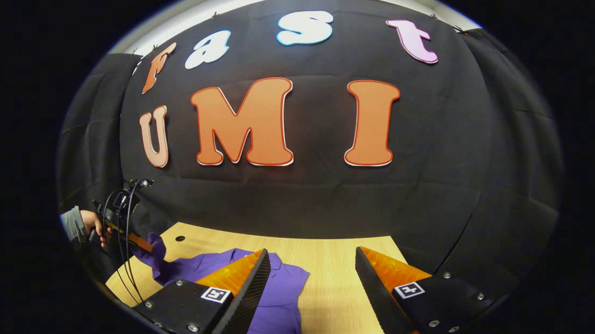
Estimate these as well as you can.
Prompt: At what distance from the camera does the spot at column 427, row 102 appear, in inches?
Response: It's about 15.7 inches away.

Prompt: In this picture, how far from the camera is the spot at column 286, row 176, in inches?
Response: Roughly 21.7 inches from the viewpoint.

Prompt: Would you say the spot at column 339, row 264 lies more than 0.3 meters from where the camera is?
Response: Yes

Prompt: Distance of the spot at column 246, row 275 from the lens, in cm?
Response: I'd say 9.3 centimeters.

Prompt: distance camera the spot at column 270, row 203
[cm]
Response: Roughly 60.8 centimeters from the viewpoint.

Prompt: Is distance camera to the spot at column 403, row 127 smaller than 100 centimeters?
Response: Yes

